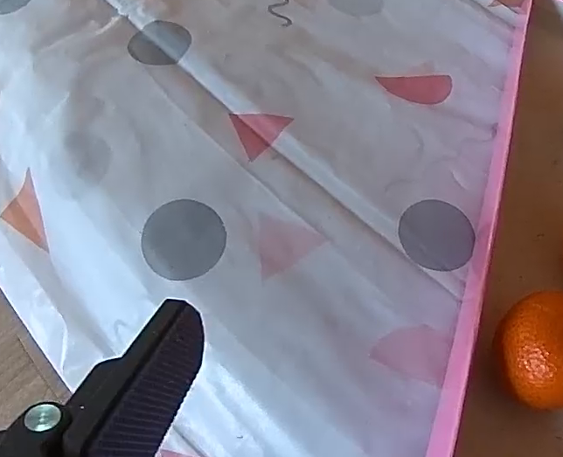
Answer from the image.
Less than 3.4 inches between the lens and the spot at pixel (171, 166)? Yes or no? No
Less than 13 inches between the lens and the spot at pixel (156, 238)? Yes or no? Yes
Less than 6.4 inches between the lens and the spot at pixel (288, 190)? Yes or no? No
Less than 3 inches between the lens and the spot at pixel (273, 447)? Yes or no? No
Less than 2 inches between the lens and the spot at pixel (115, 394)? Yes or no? No
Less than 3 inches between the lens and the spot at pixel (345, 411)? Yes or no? No
